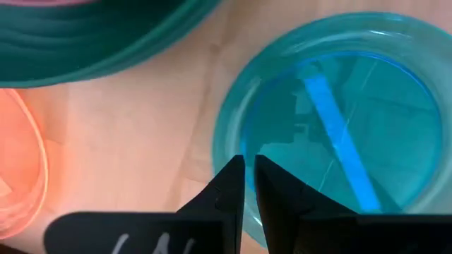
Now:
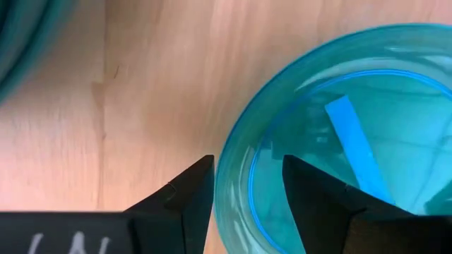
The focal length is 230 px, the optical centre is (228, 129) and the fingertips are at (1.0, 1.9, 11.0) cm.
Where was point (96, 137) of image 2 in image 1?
[201, 90]
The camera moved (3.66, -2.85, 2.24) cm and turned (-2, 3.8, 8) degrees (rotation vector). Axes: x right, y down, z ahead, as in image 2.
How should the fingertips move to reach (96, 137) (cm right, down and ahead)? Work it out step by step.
Same point in image 1: (201, 90)
Lens distortion: small
With the camera's turn undone = (201, 90) rotated by (2, -3.8, -8) degrees = (179, 87)
Shift in x = 179 - 96 = 83 px
Pixels from centre = 179 - 228 = -49 px
Depth = (focal length × move right - pixels from centre × move ahead) / shift = (230 × 3.66 - (-49) × 2.24) / 83 = (841.8 - (-109.76)) / 83 = 951.56 / 83 = 11.5 cm
Right of the camera = (x - centre x) × depth / focal length = (96 - 228) × 11.5 / 230 = -6.6 cm
Down from the camera = (y - centre y) × depth / focal length = (137 - 129) × 11.5 / 230 = 0.4 cm
Offset = (right, down, depth) - fingertips = (-6.6, 0.4, 11.5) - (1.0, 1.9, 11.0) = (-7.6, -1.5, 0.5) cm
Would the fingertips close on that exact spot? no
